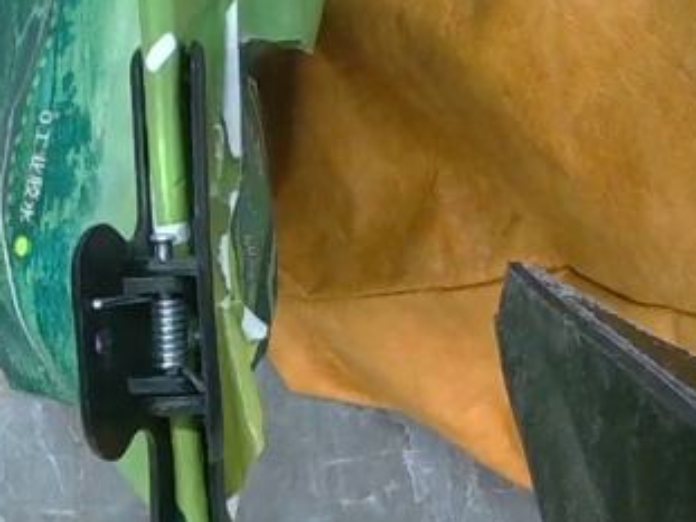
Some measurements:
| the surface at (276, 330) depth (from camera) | 356 millimeters |
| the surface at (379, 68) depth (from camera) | 291 millimeters |
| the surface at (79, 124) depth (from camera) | 211 millimeters |
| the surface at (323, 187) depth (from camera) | 329 millimeters |
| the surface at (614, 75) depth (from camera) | 226 millimeters |
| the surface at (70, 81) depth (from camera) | 213 millimeters |
